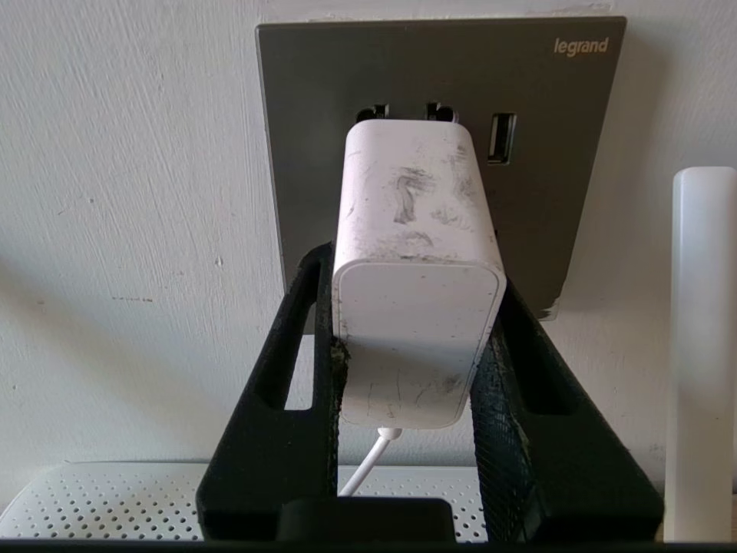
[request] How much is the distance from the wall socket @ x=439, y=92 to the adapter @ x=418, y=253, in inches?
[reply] 2.1 in.
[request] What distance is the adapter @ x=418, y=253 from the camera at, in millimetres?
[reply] 88 mm.
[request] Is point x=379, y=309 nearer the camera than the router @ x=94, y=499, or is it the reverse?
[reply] Point x=379, y=309.
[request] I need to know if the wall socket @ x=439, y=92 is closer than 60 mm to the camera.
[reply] No.
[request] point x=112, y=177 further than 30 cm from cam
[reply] No.
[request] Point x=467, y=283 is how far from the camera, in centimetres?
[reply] 9.0 cm.
